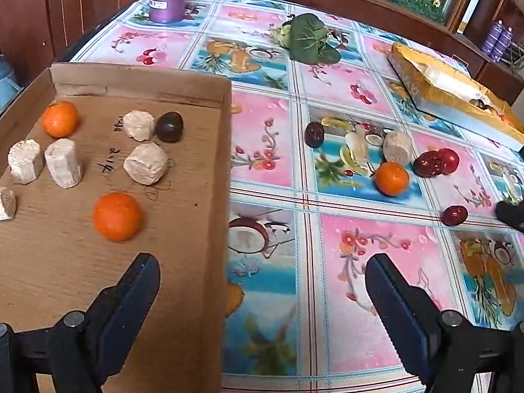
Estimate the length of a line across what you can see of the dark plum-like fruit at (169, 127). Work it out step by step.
True size ≈ 2.7 cm
Opposite edges: (169, 112), (169, 143)
Size in the image = 143 - 112 = 31 px
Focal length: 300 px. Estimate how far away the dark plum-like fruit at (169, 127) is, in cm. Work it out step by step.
Distance from the camera = focal length · true size / size in the image = 300 · 2.7 / 31 = 26.1 cm
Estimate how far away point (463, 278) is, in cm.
21.9
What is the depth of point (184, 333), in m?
0.153
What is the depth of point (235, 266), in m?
0.193
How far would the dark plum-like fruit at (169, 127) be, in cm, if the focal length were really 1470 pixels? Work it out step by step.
Distance from the camera = focal length · true size / size in the image = 1470 · 2.7 / 31 = 128.0 cm
